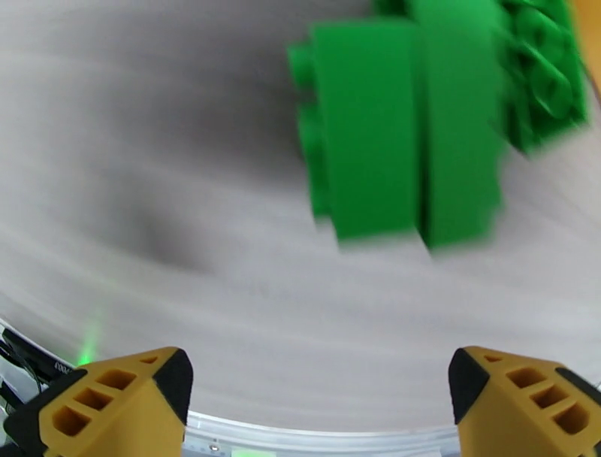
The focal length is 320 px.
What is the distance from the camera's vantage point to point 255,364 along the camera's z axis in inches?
5.83

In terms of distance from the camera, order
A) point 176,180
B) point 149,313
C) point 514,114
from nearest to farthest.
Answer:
1. point 514,114
2. point 176,180
3. point 149,313

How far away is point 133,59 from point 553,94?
122 mm

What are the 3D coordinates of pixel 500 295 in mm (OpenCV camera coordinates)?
(94, 36, 131)

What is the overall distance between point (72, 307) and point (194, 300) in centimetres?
8.1

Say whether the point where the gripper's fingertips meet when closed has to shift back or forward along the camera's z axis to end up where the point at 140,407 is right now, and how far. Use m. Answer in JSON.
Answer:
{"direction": "back", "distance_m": 0.030}

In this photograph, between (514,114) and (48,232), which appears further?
(48,232)

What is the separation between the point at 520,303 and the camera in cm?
13.8

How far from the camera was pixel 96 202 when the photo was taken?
0.096 meters

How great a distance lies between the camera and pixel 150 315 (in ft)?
0.418

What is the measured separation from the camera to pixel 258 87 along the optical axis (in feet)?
0.265

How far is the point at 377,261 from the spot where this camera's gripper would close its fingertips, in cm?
4.7

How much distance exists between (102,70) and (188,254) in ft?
0.238

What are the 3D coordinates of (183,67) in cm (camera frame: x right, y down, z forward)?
(-3.6, -4.3, 7.6)

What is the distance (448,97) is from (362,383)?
0.161 meters

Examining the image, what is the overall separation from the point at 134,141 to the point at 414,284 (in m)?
0.116

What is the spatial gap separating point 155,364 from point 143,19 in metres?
0.099

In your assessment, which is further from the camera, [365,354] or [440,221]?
[365,354]

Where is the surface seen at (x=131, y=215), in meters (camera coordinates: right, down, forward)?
(-0.064, -0.002, 0.100)

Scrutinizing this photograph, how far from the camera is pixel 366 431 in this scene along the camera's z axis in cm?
21.4

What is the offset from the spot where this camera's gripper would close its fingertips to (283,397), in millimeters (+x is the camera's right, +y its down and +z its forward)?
(-19, 58, 78)

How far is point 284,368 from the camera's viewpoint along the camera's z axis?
150mm

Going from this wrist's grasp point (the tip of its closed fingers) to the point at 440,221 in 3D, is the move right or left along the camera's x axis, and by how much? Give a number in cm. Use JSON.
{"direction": "right", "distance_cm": 2.8}

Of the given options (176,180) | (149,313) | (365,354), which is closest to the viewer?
(176,180)

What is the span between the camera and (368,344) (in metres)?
0.142

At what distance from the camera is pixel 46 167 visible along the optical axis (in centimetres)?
8.6

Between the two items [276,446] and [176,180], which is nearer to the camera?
[176,180]
